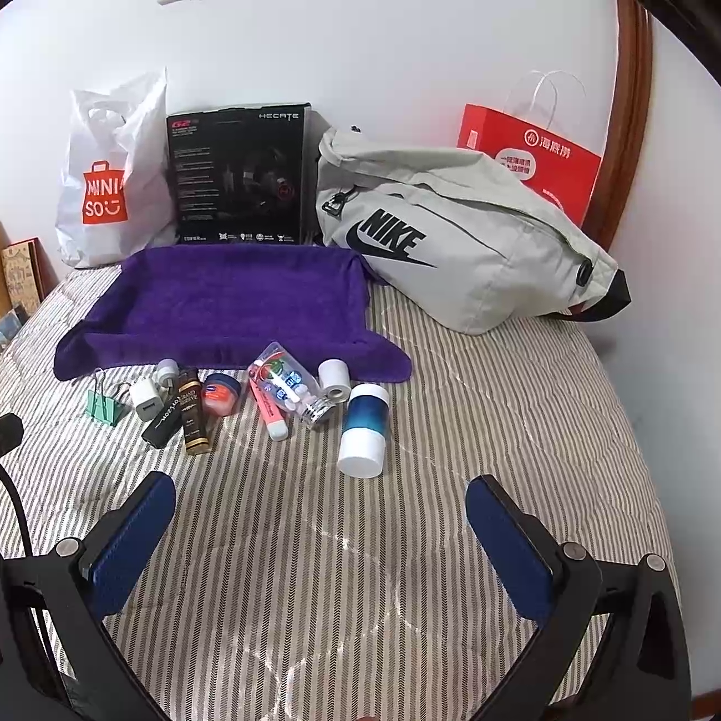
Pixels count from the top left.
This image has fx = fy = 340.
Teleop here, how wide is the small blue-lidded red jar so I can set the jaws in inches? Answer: 1.5
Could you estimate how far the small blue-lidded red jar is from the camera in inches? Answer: 11.8
